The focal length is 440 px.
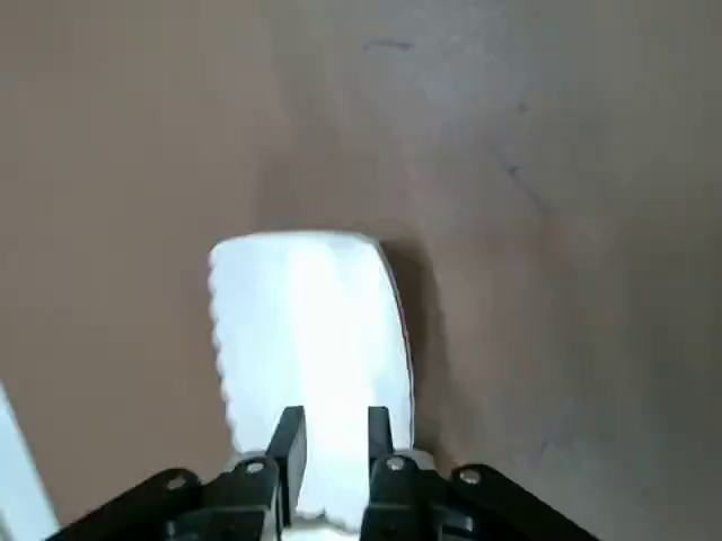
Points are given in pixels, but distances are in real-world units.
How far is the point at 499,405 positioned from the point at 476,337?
3.3 cm

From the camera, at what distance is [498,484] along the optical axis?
99 mm

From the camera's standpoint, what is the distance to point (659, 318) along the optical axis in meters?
0.165

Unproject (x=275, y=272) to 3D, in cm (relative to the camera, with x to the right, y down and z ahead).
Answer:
(-3.5, 0.0, 17.9)

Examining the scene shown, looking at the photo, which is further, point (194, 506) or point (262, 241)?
point (262, 241)

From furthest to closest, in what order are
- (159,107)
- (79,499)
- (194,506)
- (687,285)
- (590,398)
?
(79,499), (159,107), (590,398), (687,285), (194,506)

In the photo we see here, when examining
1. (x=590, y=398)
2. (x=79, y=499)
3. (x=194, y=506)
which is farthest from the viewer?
(x=79, y=499)

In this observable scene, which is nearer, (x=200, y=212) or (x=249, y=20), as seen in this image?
(x=249, y=20)

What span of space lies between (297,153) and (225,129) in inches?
1.68

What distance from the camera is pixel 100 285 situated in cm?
27.8

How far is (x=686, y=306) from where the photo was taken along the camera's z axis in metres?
0.161

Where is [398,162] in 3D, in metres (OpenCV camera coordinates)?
(0.016, -0.048, 0.189)

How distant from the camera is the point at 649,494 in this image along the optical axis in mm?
181

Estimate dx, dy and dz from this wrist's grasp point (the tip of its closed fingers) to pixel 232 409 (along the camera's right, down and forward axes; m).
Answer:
(-0.052, 0.010, 0.049)

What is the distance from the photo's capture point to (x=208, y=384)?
0.262 metres

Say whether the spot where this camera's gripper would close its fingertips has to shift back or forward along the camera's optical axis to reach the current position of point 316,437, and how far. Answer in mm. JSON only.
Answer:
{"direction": "forward", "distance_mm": 35}

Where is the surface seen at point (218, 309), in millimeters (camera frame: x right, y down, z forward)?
(-64, 16, 194)

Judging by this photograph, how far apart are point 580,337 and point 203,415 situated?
217 millimetres

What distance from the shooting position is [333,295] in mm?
172

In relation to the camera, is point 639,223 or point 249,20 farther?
point 249,20

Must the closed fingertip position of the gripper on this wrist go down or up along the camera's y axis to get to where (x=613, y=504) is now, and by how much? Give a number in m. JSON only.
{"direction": "down", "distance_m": 0.046}

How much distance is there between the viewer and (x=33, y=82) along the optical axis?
260 mm

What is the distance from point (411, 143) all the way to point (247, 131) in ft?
0.273

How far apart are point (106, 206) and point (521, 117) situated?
0.772 ft

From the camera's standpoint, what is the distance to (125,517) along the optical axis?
0.296 ft

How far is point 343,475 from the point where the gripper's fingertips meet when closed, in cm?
4.7
